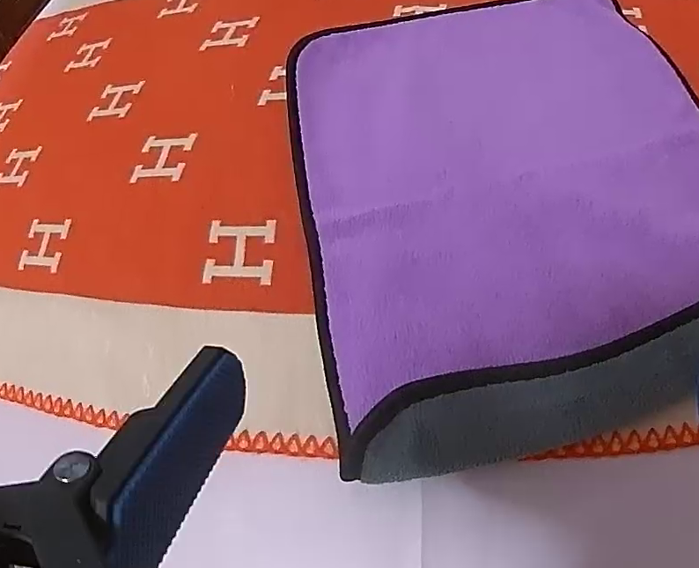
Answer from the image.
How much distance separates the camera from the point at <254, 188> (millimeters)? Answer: 353
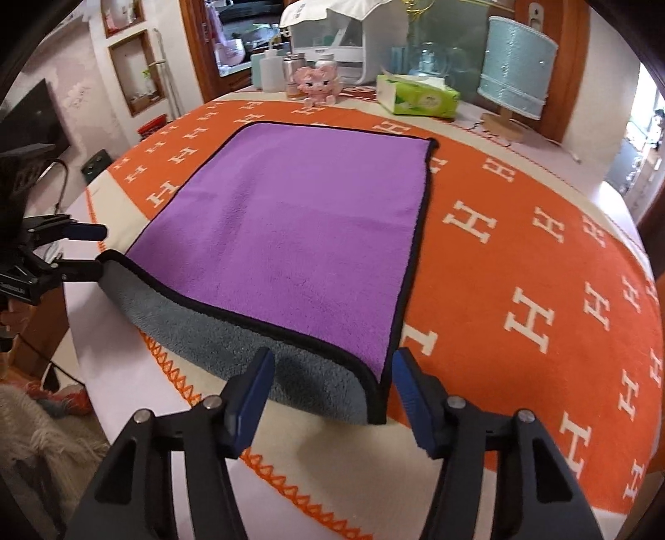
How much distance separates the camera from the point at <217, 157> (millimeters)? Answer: 295
